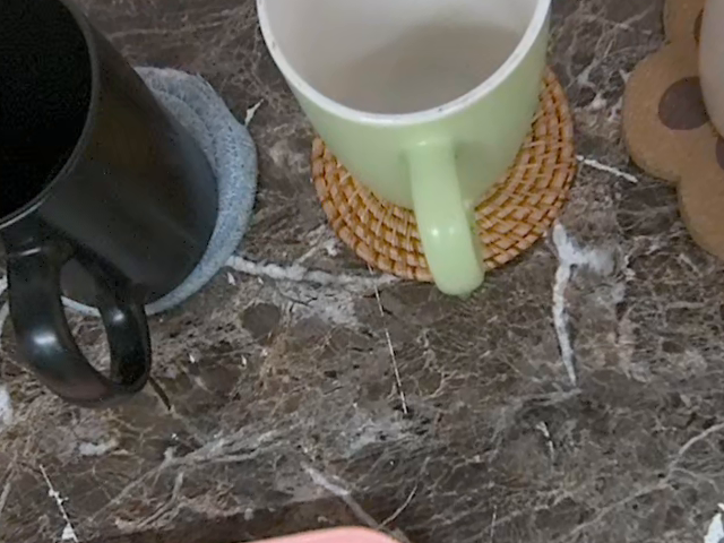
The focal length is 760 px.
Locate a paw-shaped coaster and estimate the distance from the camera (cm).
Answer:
[678,93], 29.4 cm

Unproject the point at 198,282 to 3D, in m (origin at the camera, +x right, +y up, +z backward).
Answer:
(-0.065, -0.004, -0.313)

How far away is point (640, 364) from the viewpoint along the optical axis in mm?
279

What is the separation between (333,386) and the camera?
0.979ft

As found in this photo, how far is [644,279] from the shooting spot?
0.286 meters

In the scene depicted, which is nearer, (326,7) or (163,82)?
(326,7)

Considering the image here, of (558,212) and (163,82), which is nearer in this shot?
(558,212)

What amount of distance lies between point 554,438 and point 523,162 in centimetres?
10.1

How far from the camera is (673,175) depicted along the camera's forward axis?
28.7cm

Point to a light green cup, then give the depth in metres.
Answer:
(407,11), 0.276 metres

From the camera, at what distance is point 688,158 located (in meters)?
0.287

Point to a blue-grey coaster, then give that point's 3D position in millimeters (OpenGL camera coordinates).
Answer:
[231, 171], at (-53, 39, -322)

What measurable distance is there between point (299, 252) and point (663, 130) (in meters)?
0.151

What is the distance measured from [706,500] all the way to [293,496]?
151mm

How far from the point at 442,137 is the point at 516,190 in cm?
10.0

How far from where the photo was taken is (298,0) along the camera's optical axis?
0.763 ft

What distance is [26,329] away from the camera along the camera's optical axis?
23.3 cm

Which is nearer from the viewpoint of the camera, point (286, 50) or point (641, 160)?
point (286, 50)

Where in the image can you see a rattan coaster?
(525, 184)

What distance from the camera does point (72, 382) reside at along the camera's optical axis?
242 mm

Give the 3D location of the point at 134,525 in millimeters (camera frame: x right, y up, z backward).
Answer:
(-88, -93, -300)
